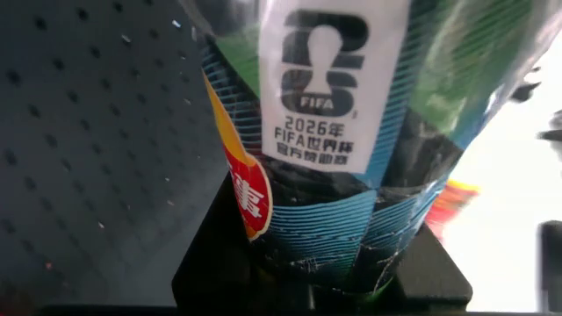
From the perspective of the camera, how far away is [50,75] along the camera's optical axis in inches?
6.79

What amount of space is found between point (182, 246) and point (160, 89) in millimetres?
191

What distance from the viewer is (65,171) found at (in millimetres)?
207

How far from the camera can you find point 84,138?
0.209 m

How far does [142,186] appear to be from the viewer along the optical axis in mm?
284

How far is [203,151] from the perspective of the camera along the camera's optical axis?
34.6cm

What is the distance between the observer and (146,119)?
0.254 m

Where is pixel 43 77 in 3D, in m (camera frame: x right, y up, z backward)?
(-0.141, 0.049, -0.169)

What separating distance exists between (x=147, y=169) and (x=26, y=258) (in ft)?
0.358

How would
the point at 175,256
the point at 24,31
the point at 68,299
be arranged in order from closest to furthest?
the point at 24,31 → the point at 68,299 → the point at 175,256

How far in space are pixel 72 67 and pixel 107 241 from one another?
166mm

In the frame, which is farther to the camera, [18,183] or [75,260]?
[75,260]

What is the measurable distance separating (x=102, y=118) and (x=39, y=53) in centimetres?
6.1

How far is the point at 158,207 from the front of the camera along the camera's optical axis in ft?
1.037

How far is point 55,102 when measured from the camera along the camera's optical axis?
0.182m

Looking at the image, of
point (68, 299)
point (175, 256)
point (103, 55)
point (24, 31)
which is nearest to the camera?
point (24, 31)

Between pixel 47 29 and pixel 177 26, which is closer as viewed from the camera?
pixel 47 29

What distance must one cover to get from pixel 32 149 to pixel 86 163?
0.041m

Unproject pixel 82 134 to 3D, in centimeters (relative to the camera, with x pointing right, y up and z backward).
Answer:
(-14.4, 1.9, -20.7)

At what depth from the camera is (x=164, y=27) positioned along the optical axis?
233 millimetres

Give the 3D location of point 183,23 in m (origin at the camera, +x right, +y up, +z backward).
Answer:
(-0.085, 0.118, -0.248)

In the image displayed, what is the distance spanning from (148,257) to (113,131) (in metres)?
0.173

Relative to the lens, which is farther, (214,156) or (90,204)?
(214,156)
